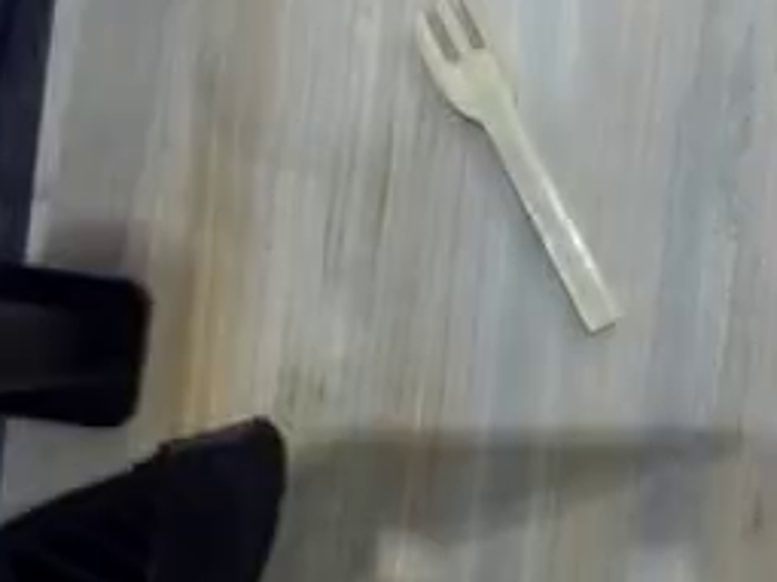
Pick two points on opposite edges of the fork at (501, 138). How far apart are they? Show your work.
Actual size ≈ 11.3 cm
Edges: (432, 9), (604, 328)
Size in the image = √((604 - 432)² + (328 - 9)²) = 362 px
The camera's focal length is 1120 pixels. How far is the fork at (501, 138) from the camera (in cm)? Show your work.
Depth = focal length · actual size / size in the image = 1120 · 11.3 / 362 = 35.0 cm
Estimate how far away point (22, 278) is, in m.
0.343
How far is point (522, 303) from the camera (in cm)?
34.7
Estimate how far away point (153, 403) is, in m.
0.349
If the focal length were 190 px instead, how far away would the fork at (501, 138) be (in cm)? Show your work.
Depth = focal length · actual size / size in the image = 190 · 11.3 / 362 = 5.9 cm
